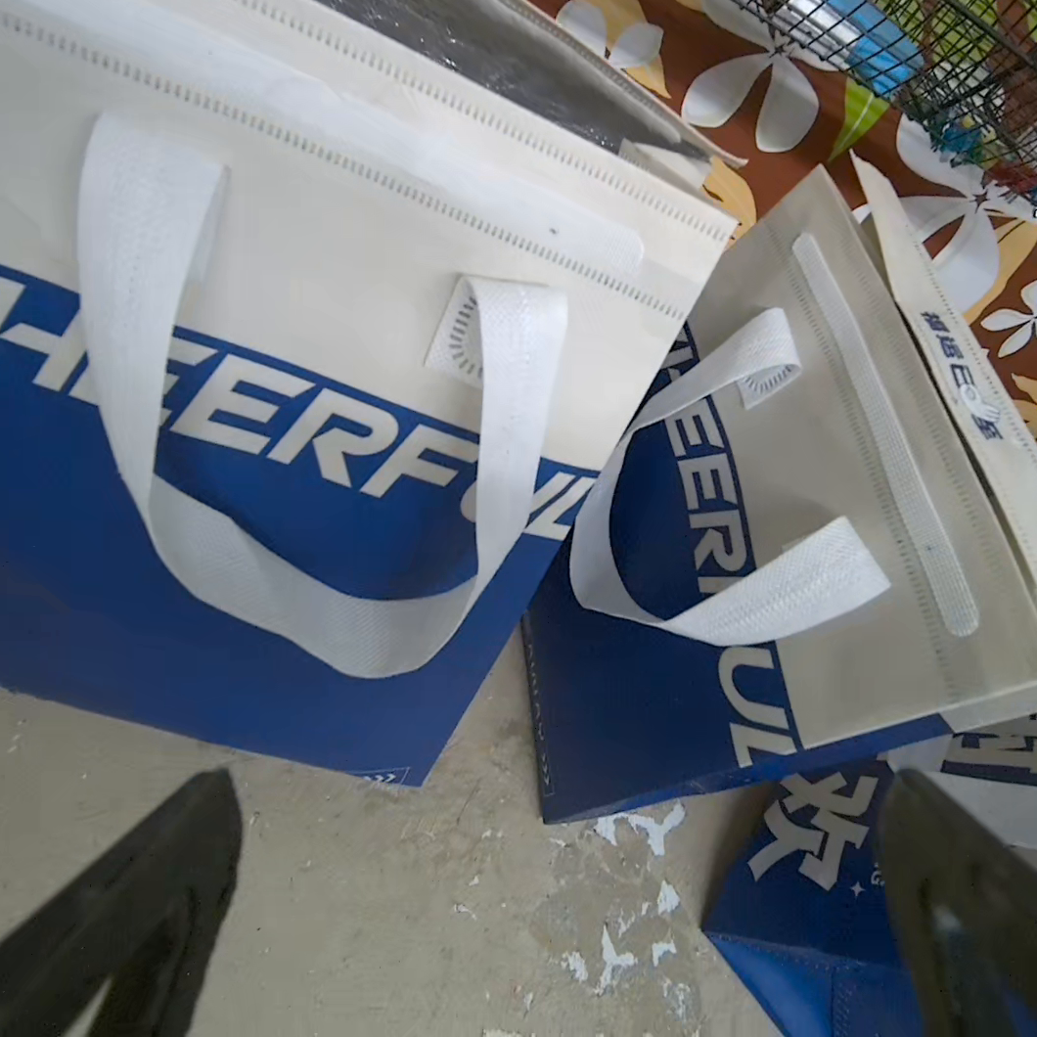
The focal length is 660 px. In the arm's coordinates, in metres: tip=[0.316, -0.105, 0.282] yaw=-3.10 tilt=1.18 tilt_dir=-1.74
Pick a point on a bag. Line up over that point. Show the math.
Bag: pixel (360, 268)
Going straight down, the gripper lands at: (280, 923)
Error right in the picture ≈ -0.046 m, ignoring height (the point only appears right of the landing spot because of the viewpoint)
Error up in the picture ≈ 0.111 m
Picture right, in the arm's axes = (cos(yaw), sin(yaw)) = (cos(-3.10), sin(-3.10)) = (-0.999, -0.042)
Picture up, in the arm's axes = (-sin(yaw), cos(yaw)) = (0.042, -0.999)
Move = error right · picture right + error up · picture up = -0.046 · (-0.999, -0.042) + 0.111 · (0.042, -0.999) = (0.051, -0.109) m
Goal = tip + move = (0.316, -0.105) + (0.051, -0.109) = (0.367, -0.214) m
Distance to move = √(0.051² + (-0.109)²) = 0.120 m
Already lined up (within 0.02 m)? 0.120 ≥ 0.02, so no
